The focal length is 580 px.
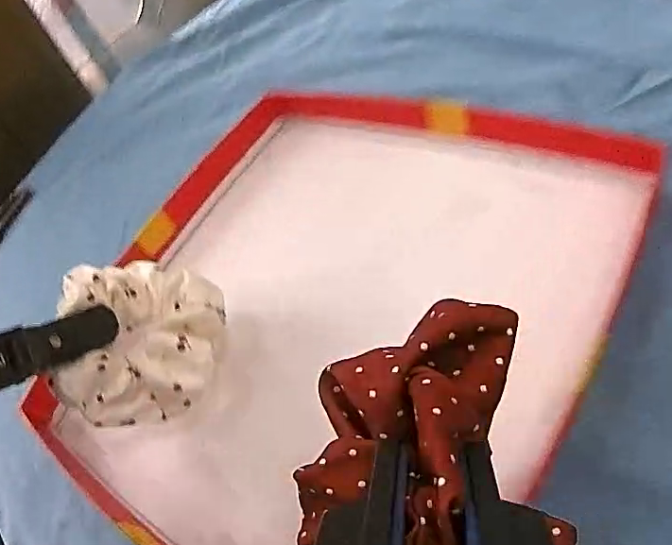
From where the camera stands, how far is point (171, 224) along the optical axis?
35.5cm

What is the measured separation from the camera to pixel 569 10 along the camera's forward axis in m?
0.387

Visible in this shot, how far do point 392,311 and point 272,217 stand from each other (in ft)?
0.363

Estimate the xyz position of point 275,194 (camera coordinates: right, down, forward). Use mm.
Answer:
(-38, -48, 354)

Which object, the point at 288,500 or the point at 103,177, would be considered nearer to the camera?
the point at 288,500

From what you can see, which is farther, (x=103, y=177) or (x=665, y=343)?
(x=103, y=177)

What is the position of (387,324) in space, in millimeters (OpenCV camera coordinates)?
(23, 24, 262)

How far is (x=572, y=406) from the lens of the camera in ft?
0.627

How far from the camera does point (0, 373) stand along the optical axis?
158 millimetres

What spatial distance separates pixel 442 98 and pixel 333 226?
0.124 metres

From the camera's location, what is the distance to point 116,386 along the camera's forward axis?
0.248 m

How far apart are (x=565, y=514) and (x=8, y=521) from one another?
319mm

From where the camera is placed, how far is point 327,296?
0.285 meters

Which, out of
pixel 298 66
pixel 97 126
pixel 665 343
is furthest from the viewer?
pixel 97 126

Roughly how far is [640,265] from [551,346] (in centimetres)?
6.0

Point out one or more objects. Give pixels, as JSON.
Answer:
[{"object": "dark red dotted scrunchie", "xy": [424, 386]}]

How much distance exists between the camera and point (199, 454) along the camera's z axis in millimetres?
258

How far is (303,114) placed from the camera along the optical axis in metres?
0.384
